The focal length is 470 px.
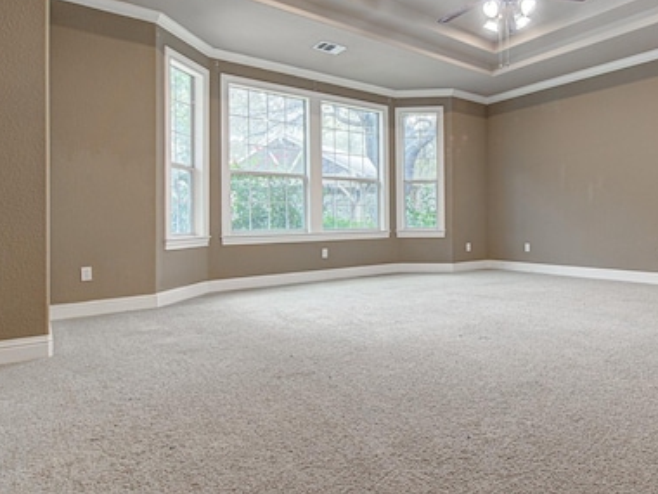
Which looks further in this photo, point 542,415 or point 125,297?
point 125,297

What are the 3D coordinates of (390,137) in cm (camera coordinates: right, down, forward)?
(93, -161, 680)

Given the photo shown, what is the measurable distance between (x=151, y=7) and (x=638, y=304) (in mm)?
5113

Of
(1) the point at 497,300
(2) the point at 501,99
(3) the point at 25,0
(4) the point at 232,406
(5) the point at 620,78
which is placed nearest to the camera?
(4) the point at 232,406

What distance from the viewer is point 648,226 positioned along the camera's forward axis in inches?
198

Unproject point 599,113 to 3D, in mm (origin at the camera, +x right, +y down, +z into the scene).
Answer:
(3504, -1729, 5497)

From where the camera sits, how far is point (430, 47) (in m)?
5.33

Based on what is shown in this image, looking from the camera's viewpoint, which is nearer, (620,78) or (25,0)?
(25,0)

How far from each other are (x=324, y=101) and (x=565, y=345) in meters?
4.60

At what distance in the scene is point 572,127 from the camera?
5853 mm

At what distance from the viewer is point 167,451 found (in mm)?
1772

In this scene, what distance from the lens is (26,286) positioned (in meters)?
3.08

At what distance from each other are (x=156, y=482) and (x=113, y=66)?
3932 mm

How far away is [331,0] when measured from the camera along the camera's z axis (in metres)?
4.43

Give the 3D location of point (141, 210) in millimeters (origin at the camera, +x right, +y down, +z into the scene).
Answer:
(-1628, -343, 4644)

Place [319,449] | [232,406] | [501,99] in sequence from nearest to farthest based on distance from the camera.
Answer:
[319,449]
[232,406]
[501,99]

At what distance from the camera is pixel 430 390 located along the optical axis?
214cm

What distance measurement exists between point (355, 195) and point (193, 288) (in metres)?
2.51

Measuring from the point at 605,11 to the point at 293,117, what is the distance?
3.77m

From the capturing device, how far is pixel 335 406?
2046mm

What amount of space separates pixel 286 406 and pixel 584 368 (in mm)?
1493

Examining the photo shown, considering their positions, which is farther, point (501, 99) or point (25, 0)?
point (501, 99)

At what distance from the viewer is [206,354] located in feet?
9.85
